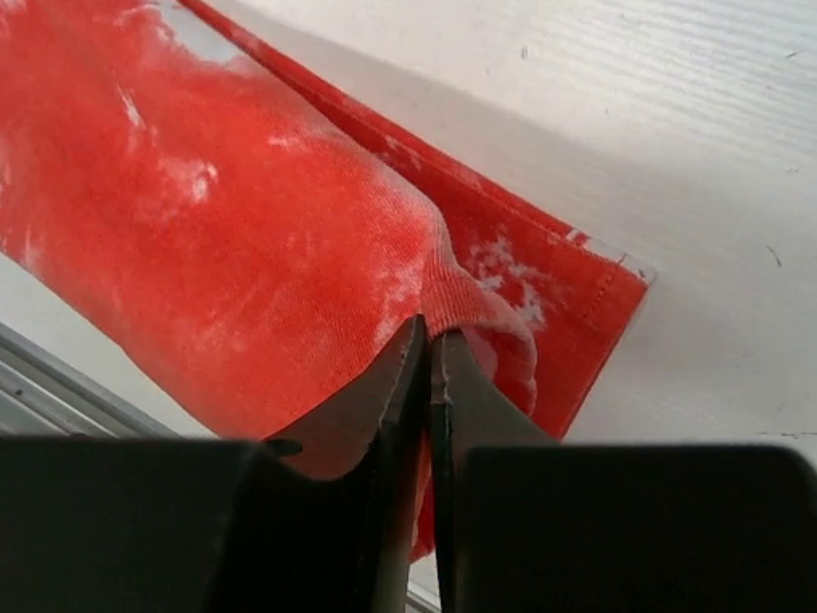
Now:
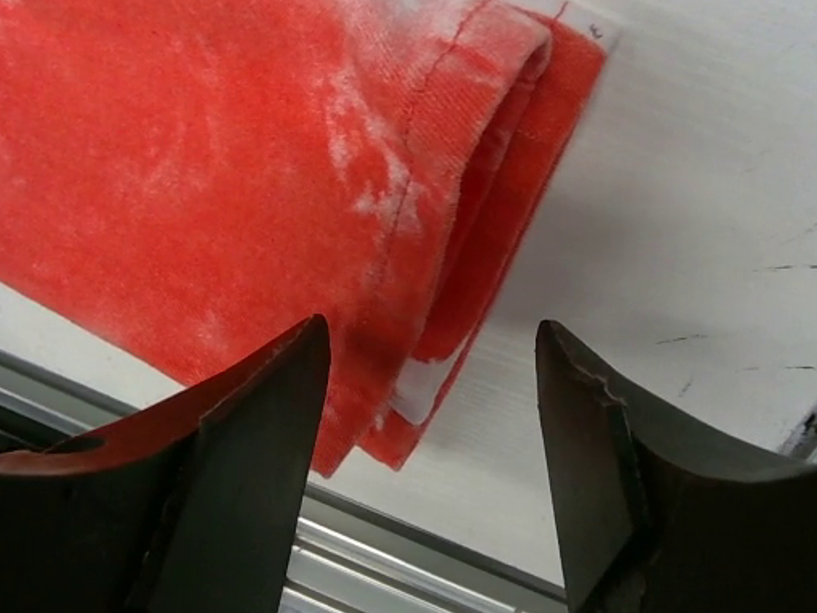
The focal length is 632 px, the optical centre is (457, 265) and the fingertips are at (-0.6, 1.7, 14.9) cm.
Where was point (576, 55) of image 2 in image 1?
[630, 285]
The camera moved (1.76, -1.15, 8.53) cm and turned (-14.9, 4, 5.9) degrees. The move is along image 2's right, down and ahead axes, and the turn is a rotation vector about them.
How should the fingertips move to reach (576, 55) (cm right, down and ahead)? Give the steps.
Same point in image 1: (630, 285)
Lens distortion: small
Without the rotation = (630, 285) rotated by (14.9, -4, -5.9) degrees = (580, 103)
Shift in y = 103 − 55 = 48 px
Pixels from centre = 103 − 265 = -162 px
Depth = (focal length × move down − pixels from centre × move ahead) / shift = (632 × (-1.15) − (-162) × 8.53) / 48 = (-726.8 − (-1381.86)) / 48 = 655.06 / 48 = 13.6 cm
Right of the camera = (x − centre x) × depth / focal length = (576 − 457) × 13.6 / 632 = 2.6 cm
Down from the camera = (y − centre y) × depth / focal length = (55 − 265) × 13.6 / 632 = -4.5 cm
From the fingertips = (right, down, depth) − fingertips = (2.6, -4.5, 13.6) − (-0.6, 1.7, 14.9) = (3.2, -6.2, -1.3) cm
Would the fingertips close on that exact spot? no
